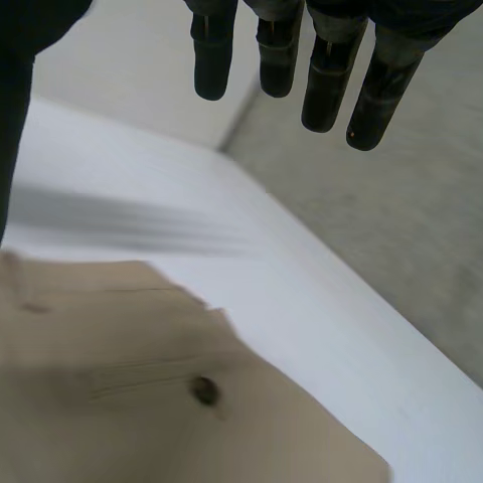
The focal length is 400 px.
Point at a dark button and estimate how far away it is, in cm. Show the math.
Position in the image: (202, 390)
Edge pixels: (192, 378), (217, 403)
Apparent span = √((217 − 192)² + (403 − 378)²) = 35 px
Real span ≈ 2.6 cm
Distance from the camera = focal length × real span ÷ apparent span = 400 × 2.6 ÷ 35 = 29.7 cm
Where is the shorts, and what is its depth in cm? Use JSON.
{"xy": [81, 392], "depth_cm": 24.7}
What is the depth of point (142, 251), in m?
0.43
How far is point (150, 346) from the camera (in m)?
0.31
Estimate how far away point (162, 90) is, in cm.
81.3
